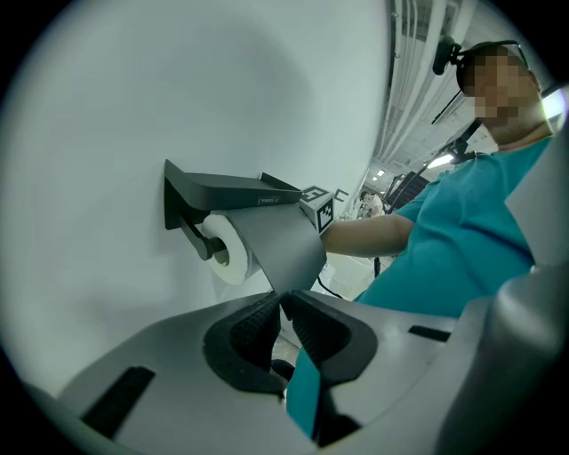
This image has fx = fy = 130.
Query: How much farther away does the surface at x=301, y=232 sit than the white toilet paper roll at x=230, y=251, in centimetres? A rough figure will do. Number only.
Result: 2
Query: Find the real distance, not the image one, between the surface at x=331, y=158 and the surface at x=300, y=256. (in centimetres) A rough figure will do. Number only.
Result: 63
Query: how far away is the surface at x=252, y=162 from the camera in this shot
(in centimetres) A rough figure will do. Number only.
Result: 24
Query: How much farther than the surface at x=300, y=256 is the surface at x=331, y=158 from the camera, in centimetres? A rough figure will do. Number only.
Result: 46
